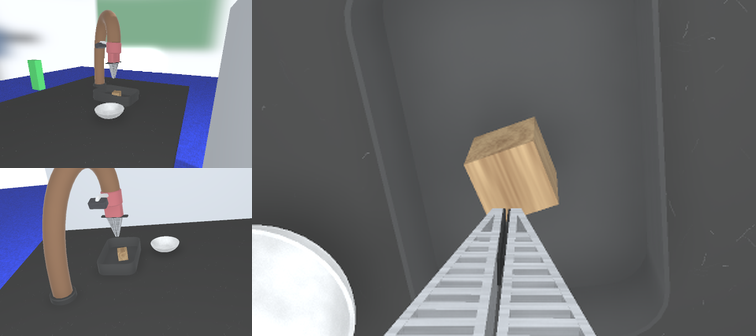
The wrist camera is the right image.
which closer to fingertip, the bowl at x=259, y=304 or the tray at x=511, y=67
Tell me briefly.
The closer one is the tray.
Given the gripper's current pointing direction, how far ahead of the fingertips is the block at x=512, y=169? Tell me briefly.
The block at x=512, y=169: 0.070 metres.
